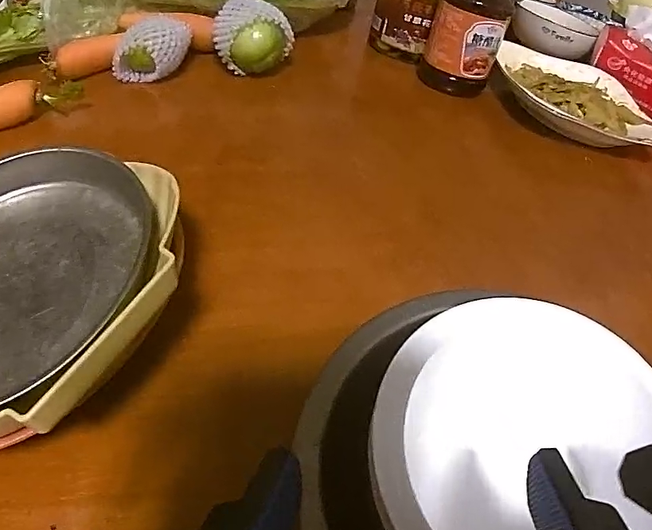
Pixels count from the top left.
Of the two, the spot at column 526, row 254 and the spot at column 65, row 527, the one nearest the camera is the spot at column 65, row 527.
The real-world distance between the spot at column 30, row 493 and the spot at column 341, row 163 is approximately two hundred forty-five millimetres.
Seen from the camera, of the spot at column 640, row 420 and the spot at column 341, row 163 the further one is the spot at column 341, row 163.
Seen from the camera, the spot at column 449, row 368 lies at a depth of one hundred thirty-five millimetres.
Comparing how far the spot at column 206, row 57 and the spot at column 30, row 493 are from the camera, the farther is the spot at column 206, row 57.
